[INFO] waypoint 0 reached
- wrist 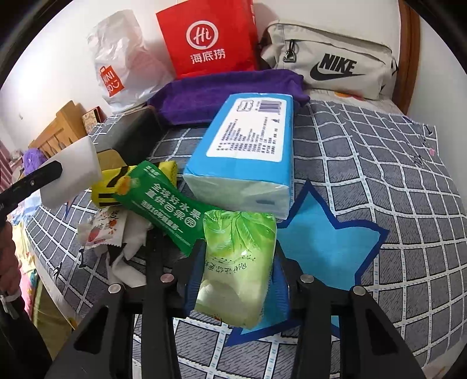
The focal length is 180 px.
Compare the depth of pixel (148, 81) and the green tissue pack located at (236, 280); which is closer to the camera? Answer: the green tissue pack located at (236, 280)
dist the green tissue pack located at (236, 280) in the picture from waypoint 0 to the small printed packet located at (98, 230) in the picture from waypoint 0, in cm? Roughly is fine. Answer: 16 centimeters
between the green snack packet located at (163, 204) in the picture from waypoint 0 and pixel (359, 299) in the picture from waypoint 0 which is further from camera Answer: the green snack packet located at (163, 204) in the picture from waypoint 0
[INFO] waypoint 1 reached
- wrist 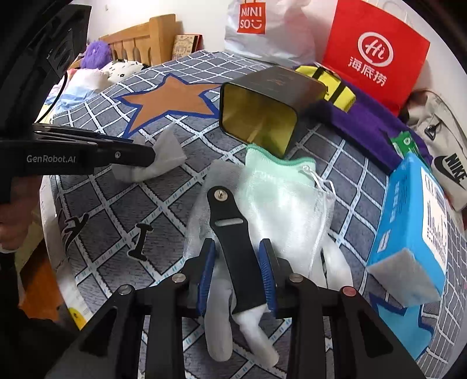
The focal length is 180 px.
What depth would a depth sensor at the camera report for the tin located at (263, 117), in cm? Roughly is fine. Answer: 15 centimeters
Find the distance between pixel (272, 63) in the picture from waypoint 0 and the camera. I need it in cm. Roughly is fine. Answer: 36 centimeters
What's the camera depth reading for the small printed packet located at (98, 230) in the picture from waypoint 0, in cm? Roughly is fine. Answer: 15 centimeters
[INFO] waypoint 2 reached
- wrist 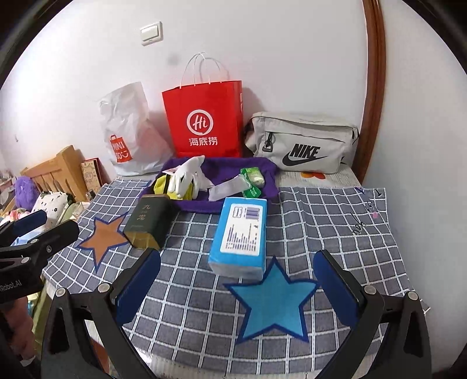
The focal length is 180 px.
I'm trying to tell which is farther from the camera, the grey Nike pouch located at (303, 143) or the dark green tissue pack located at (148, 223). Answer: the grey Nike pouch
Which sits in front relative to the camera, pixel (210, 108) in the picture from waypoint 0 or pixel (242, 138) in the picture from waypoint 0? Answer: pixel (242, 138) in the picture from waypoint 0
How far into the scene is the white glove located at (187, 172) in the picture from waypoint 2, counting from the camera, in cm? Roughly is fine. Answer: 44 centimeters
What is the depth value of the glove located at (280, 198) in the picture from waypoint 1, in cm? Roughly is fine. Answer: 13 centimeters
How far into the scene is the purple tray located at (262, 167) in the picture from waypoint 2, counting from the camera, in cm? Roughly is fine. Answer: 52 centimeters
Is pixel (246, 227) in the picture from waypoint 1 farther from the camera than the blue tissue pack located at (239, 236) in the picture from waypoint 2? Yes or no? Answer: no
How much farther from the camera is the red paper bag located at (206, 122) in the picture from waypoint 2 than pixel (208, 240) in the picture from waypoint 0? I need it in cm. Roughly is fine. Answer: 40 centimeters
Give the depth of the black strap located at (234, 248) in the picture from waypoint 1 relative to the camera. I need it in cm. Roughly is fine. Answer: 11 centimeters
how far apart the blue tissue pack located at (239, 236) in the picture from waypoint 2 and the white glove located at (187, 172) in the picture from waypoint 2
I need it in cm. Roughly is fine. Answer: 23 centimeters
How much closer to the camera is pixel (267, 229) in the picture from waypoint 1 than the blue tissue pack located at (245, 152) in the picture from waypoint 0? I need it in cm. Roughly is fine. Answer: 3 centimeters
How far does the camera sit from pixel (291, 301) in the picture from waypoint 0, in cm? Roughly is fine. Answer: 6 centimeters
